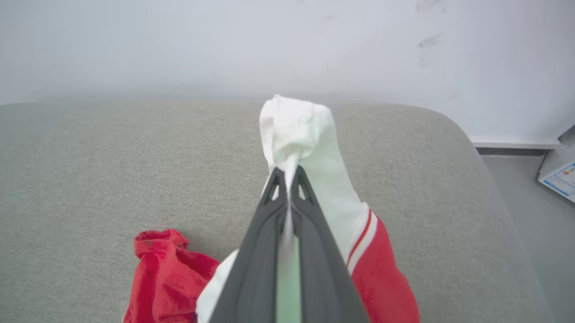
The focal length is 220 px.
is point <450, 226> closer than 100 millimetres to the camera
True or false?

False.

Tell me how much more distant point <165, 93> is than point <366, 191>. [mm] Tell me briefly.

It's 334 millimetres deeper.

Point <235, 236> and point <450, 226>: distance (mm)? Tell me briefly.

It's about 239 millimetres.

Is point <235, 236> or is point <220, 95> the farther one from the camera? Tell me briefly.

Point <220, 95> is more distant.

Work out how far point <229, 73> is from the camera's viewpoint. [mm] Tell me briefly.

About 531 millimetres.

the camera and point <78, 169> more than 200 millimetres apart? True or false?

True.

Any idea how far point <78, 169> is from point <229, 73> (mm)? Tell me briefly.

I'd say 359 millimetres.

